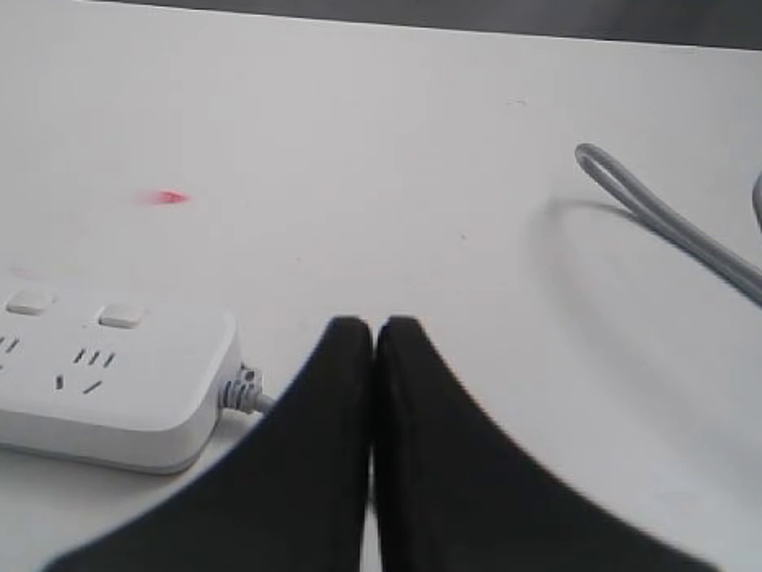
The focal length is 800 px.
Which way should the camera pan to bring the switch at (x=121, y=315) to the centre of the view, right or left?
Left.
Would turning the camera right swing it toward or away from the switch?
Away from.
